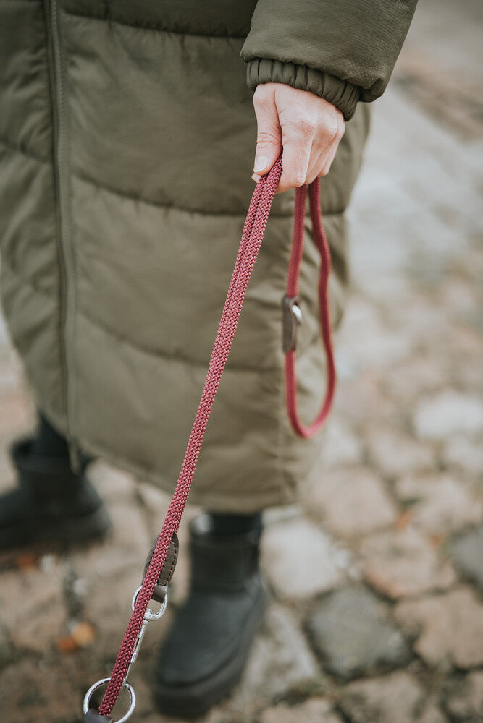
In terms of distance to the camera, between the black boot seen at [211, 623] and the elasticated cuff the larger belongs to the black boot.
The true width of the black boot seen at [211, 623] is 102 mm.
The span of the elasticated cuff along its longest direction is 98 mm.
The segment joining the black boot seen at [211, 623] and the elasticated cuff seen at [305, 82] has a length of 719 mm.
